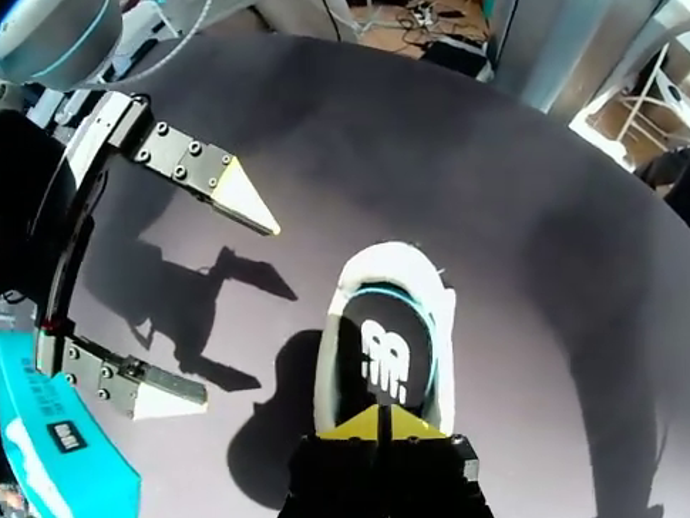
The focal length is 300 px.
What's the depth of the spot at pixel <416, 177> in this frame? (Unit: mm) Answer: It's 270 millimeters away.
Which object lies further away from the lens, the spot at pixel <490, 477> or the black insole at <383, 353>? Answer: Probably the spot at pixel <490, 477>.
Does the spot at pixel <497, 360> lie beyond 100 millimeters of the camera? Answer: yes
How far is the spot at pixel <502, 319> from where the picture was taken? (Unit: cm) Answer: The camera is 22.6 centimeters from the spot at pixel <502, 319>.
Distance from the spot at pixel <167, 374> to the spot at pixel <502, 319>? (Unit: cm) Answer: Looks like 24.6 centimeters.
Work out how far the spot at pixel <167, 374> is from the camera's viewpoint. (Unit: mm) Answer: Somewhere near 123 millimeters.
